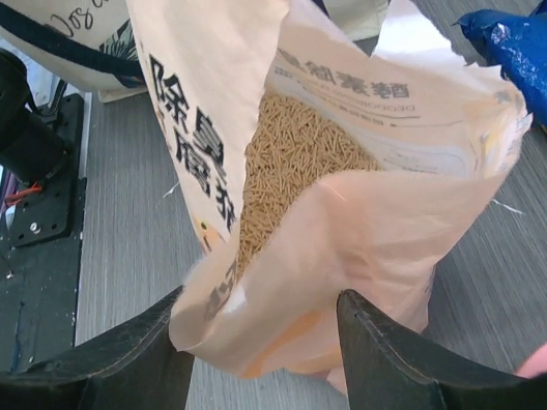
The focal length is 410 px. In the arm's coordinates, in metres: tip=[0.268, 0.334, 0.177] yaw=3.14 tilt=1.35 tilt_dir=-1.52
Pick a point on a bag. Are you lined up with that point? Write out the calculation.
Bag: pixel (332, 251)
Where the gripper would land, going straight down: (325, 369)
Gap right in the image: about 0.027 m
Gap up in the image: about 0.007 m
Image right, in the arm's axes = (cos(yaw), sin(yaw)) = (cos(3.14), sin(3.14)) = (-1.000, 0.002)
Image up, in the arm's axes = (-sin(yaw), cos(yaw)) = (-0.002, -1.000)
Move = gap right * image right + gap up * image up = 0.027 * (-1.000, 0.002) + 0.007 * (-0.002, -1.000) = (-0.027, -0.007) m
New position = tip + move = (0.268, 0.334) + (-0.027, -0.007) = (0.241, 0.327) m
Distance to move = sqrt((-0.027)^2 + (-0.007)^2) = 0.028 m
Lined up (within 0.02 m)? 0.028 >= 0.02, so no
